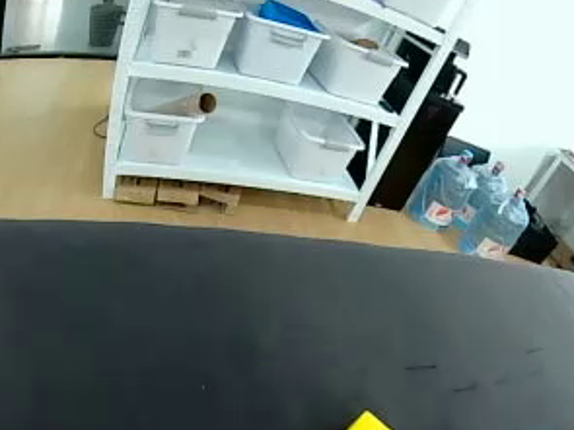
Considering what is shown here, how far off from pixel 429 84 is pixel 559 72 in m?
1.28

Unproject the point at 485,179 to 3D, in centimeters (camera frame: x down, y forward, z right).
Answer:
(-23.9, 212.0, 109.8)

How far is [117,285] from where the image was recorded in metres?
0.34

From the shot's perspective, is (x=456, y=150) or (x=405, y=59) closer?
(x=405, y=59)

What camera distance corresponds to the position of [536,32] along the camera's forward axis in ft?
6.25

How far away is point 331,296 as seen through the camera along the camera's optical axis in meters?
0.41

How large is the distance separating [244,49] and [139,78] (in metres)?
0.52

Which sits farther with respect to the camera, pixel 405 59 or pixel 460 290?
pixel 405 59

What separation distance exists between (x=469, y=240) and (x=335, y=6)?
1433mm

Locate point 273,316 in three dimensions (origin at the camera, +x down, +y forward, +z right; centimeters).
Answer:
(9.3, 37.0, -1.3)

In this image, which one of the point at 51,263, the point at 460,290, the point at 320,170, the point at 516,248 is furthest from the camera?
the point at 516,248

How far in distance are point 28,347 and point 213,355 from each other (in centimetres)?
15.5

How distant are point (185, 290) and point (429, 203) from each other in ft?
6.53

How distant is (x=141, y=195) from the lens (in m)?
1.61

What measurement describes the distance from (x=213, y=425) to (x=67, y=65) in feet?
10.21

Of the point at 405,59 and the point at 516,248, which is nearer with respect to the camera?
the point at 405,59

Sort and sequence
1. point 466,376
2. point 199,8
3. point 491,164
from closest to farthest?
1. point 466,376
2. point 199,8
3. point 491,164

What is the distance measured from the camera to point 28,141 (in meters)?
1.74

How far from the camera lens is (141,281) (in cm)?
35.2

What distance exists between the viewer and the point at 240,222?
170.8 cm

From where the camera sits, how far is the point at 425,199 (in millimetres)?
2188

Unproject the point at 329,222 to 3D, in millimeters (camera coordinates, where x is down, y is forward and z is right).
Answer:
(35, 1906, 198)

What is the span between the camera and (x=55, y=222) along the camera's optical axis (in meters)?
0.38
